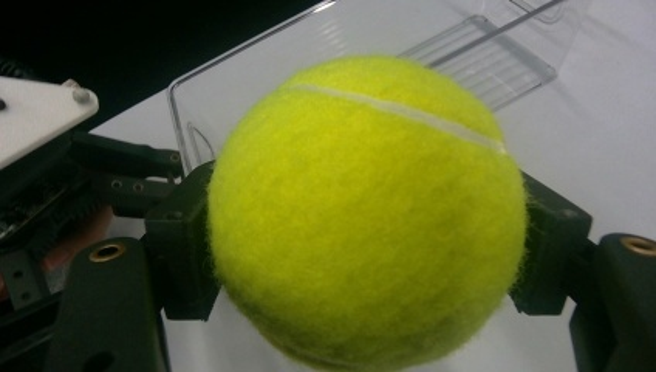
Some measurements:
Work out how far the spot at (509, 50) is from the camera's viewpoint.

From the lens, the spot at (509, 50) is about 26.8 centimeters away.

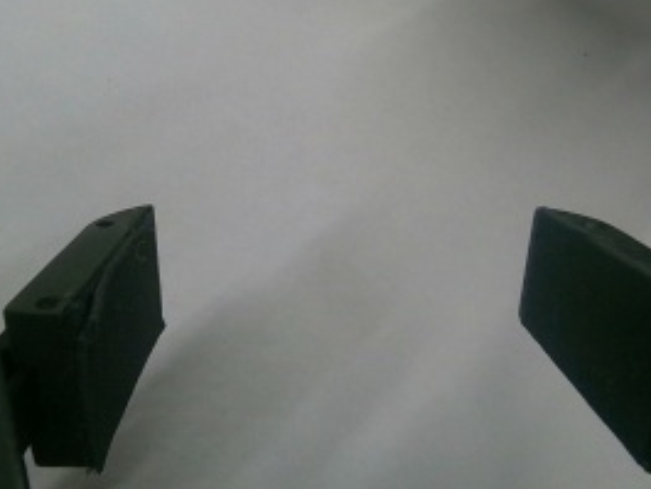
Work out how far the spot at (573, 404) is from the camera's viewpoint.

From the lens, the spot at (573, 404) is about 14.8 centimeters away.

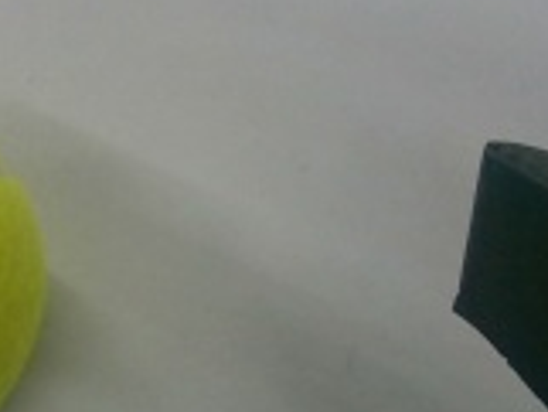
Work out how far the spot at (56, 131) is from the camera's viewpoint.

From the lens, the spot at (56, 131) is about 16.8 centimeters away.

